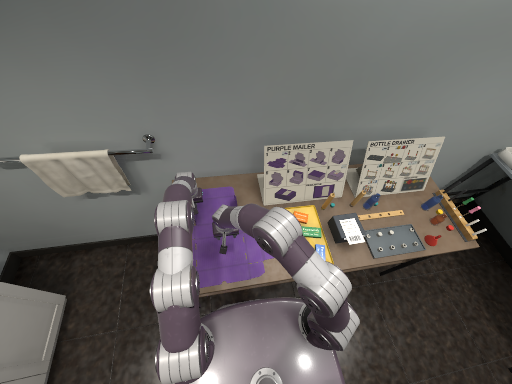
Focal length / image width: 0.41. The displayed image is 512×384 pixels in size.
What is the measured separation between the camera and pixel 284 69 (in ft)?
2.477

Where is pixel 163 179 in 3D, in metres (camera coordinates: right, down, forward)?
(-0.476, -0.064, 1.147)

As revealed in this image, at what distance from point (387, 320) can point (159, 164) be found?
184.5cm

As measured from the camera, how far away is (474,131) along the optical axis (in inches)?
49.36

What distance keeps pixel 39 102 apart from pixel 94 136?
0.176 m

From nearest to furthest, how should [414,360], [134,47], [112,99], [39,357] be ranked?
1. [134,47]
2. [112,99]
3. [39,357]
4. [414,360]

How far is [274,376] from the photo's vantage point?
0.590 m

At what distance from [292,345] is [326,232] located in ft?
1.770

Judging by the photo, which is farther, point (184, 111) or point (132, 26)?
point (184, 111)

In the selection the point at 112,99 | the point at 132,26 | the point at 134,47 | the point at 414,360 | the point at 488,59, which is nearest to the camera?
the point at 132,26

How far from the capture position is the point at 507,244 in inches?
75.46

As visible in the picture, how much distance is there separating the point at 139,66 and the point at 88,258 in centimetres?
158.5

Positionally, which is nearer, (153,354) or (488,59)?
(488,59)

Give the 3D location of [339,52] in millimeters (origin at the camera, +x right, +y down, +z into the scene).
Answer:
(276, -462, 737)

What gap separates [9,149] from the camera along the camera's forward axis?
0.839m

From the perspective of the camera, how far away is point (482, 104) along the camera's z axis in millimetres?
1074

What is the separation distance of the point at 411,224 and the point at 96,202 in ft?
5.415

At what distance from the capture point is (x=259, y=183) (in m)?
1.168

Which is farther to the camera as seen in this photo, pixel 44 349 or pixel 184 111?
pixel 44 349

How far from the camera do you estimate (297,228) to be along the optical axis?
47.0cm

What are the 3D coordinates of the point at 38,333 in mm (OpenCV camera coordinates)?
(-1177, 766, 1206)

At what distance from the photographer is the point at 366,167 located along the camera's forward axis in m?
1.094

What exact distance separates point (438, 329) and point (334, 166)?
1555 mm
